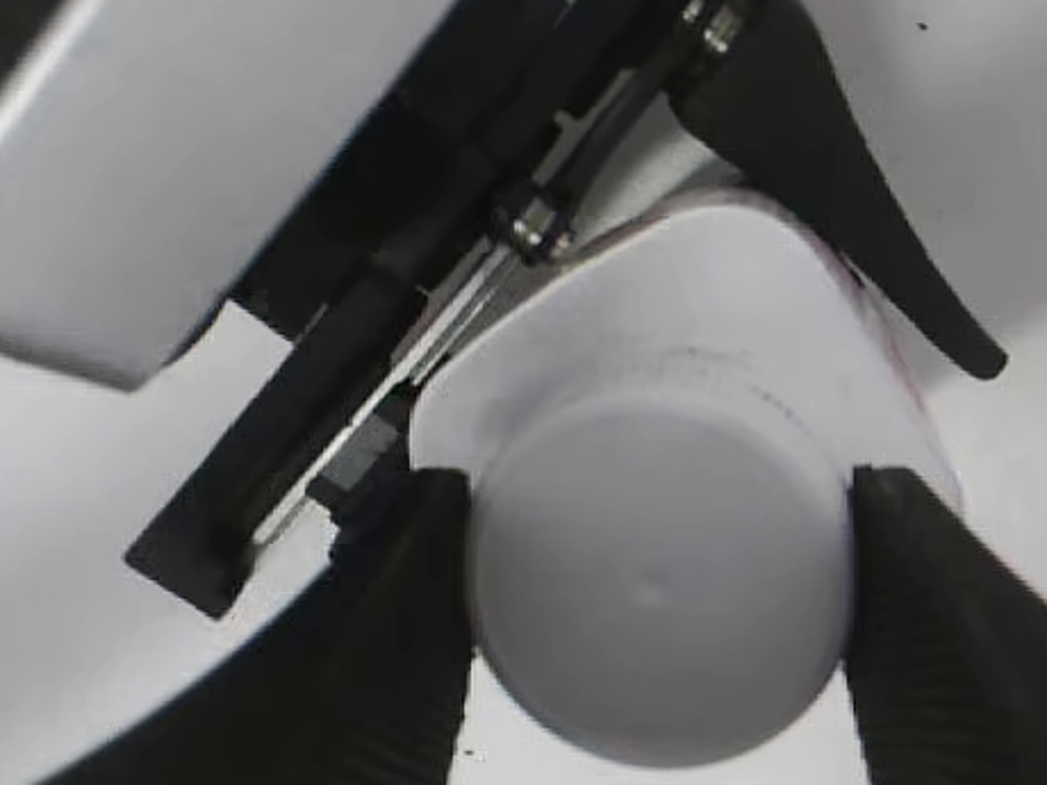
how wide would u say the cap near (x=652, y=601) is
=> 3.5 cm
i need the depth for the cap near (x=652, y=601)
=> 10.4 cm
